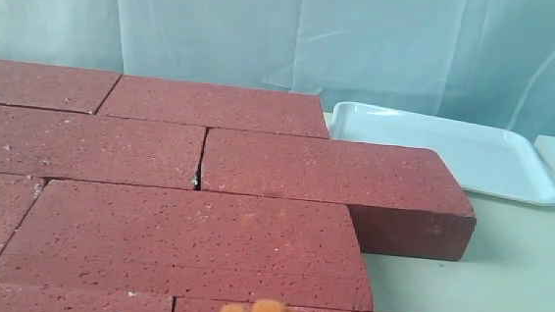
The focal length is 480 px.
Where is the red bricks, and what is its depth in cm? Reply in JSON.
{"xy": [189, 242], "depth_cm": 33.7}
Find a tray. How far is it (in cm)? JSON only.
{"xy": [453, 154], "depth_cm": 61.1}
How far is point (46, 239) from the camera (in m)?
0.323
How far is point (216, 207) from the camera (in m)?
0.374
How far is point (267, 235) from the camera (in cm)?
35.3
